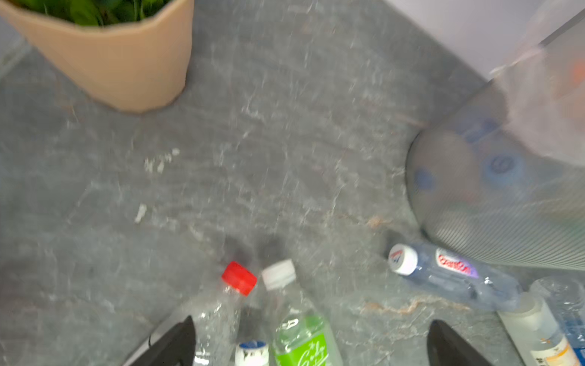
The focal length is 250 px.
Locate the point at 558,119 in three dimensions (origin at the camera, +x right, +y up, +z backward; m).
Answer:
(0.196, 0.044, -0.178)

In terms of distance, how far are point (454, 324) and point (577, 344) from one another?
178mm

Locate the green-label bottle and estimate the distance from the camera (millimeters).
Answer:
(305, 361), 211 millimeters

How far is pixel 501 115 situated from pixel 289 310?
0.876 ft

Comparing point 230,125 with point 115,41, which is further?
point 230,125

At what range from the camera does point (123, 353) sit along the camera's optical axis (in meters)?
0.23

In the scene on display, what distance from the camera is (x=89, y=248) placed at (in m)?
0.24

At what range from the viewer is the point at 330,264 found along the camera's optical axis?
0.988 ft

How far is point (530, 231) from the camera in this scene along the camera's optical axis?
231 mm

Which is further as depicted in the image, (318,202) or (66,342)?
(318,202)

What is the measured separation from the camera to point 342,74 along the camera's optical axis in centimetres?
38.3

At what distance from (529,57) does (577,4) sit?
3.8cm

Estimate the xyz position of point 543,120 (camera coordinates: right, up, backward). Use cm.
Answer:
(19.5, 4.5, -18.8)

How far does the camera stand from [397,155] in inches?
14.71

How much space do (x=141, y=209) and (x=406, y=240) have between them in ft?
1.06

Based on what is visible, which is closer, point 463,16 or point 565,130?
point 565,130

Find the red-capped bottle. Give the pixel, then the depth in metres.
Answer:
[219,319], 0.216 metres

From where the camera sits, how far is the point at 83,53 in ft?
0.60

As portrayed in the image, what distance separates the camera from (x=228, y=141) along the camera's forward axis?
30.5 cm
